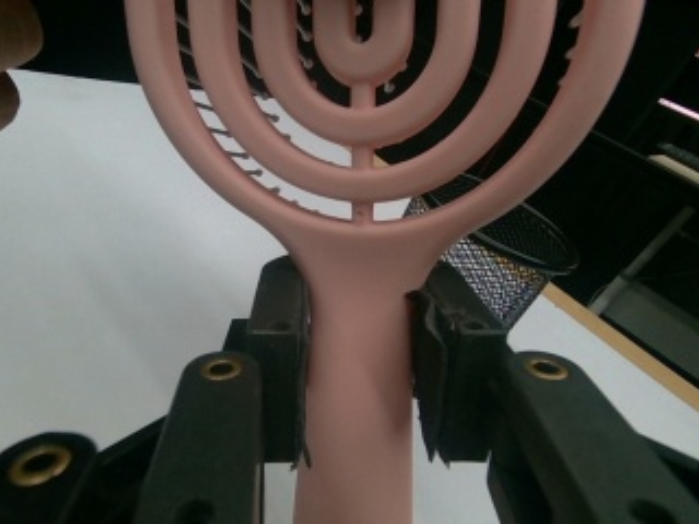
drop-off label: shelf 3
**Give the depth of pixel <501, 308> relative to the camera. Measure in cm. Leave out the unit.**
22.8

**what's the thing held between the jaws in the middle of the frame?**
a pink vented hairbrush

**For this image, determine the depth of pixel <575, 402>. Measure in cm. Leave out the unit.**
6.1

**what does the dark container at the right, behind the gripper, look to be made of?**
It looks like black metal mesh.

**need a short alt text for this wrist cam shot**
Gripper holding a pink brush over a white table

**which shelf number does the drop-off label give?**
It gives shelf 3.

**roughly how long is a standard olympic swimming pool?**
An Olympic pool is 50 metres long.

